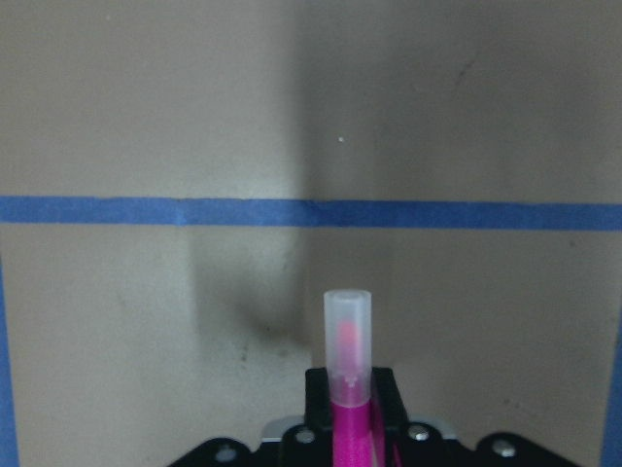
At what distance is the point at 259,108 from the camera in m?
0.176

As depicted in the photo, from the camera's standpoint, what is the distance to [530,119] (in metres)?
0.175

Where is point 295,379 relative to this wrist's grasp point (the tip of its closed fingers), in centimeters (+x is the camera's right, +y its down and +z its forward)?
(-2.0, 0.4, 3.2)

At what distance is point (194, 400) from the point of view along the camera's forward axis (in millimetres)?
192

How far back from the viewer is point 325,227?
0.181 meters

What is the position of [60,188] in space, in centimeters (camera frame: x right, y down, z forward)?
(-10.2, -1.8, 18.0)

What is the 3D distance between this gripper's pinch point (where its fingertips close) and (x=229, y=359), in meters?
0.057

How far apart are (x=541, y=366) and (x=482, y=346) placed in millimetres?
27

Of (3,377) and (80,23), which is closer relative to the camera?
(80,23)

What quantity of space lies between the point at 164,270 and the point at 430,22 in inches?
5.62

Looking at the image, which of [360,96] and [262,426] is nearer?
[360,96]

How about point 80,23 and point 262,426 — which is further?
point 262,426

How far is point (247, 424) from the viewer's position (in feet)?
0.638

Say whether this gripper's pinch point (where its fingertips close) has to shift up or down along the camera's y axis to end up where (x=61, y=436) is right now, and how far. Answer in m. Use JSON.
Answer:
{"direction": "down", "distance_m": 0.030}

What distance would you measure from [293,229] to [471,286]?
0.250ft

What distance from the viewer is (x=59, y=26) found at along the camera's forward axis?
17.2 cm

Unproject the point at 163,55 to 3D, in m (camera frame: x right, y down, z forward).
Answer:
(-0.058, -0.068, 0.173)

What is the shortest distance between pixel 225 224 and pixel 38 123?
0.273 feet

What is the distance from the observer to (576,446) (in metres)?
0.196

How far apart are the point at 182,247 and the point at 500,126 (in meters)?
0.135

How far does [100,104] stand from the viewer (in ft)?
0.577

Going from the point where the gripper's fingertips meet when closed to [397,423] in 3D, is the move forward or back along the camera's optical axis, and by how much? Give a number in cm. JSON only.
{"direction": "back", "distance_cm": 4.0}

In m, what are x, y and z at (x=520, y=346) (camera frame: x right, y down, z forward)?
(0.086, 0.048, 0.188)

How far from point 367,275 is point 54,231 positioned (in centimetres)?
12.8

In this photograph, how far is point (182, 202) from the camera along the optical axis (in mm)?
181
